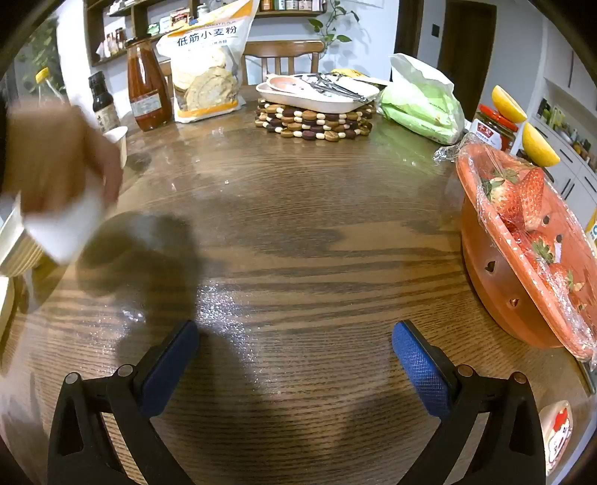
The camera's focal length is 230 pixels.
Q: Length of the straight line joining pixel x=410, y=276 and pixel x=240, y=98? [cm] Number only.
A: 37
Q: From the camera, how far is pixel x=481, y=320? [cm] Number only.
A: 12
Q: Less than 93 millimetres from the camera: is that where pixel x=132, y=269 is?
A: No
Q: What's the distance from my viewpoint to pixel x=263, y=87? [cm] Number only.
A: 25
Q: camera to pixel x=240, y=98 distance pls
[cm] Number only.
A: 31
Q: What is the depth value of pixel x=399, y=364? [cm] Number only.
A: 10
